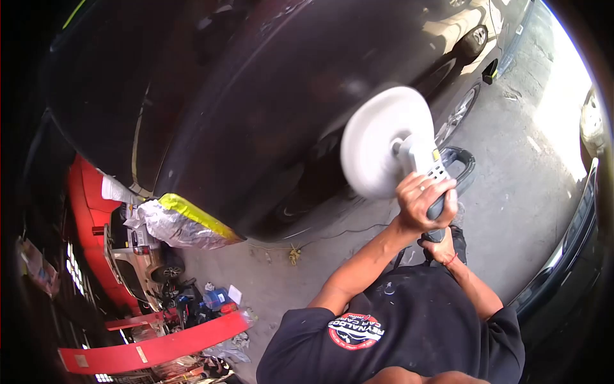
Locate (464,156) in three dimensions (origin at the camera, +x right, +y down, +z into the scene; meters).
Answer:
(0.291, -0.076, 0.286)

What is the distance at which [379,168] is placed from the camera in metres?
0.355

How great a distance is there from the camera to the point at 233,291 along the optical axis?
2549 mm

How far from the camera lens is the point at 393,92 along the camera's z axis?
0.290 metres

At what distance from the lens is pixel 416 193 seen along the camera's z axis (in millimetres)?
258

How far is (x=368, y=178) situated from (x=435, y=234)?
0.208 m

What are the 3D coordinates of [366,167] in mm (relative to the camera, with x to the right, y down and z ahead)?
(100, -53, 352)

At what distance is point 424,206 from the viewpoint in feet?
0.783

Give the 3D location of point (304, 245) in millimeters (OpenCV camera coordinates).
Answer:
(-65, 425, 1668)

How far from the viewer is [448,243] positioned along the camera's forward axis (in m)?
0.379

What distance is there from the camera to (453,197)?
0.228 metres

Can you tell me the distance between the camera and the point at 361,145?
12.94 inches

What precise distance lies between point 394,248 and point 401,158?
0.161 meters

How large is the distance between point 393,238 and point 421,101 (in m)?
0.279

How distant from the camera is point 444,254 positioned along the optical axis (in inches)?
14.68
